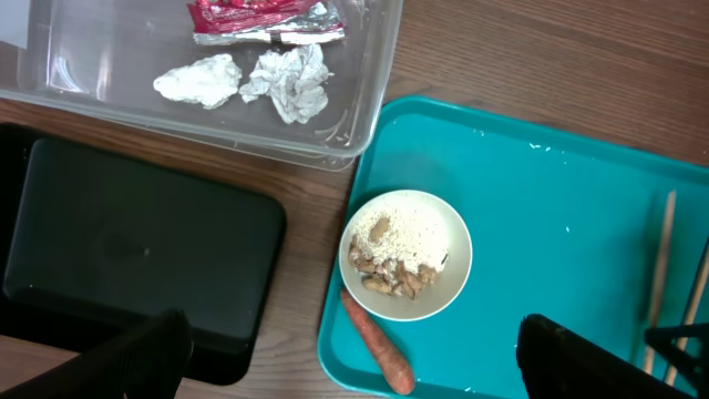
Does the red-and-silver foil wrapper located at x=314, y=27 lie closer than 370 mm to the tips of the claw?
yes

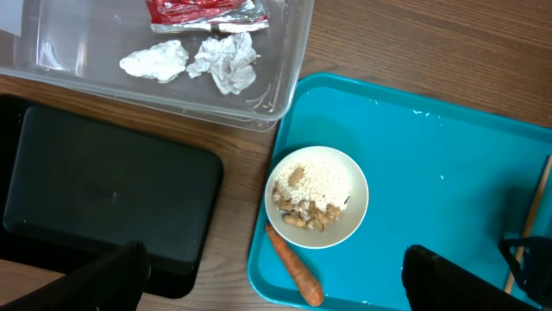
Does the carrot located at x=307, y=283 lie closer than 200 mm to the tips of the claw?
no

